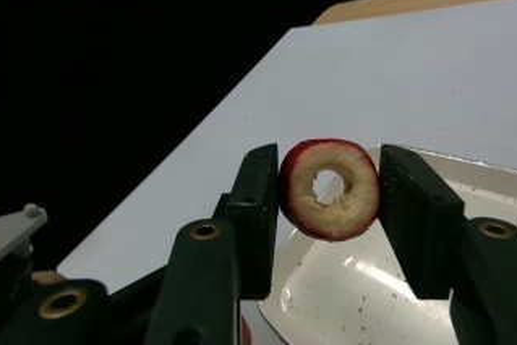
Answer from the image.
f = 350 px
**Question:** Using clock directions with 12 straight ahead, is the tray at 341,300 nearer 9 o'clock or 3 o'clock for someone in front of the camera facing it?
**Answer:** 9 o'clock

**Question:** In a horizontally flipped print of this photo, which half, right or left, should you tell a friend to check for the part of the tray at 341,300?
**Answer:** left

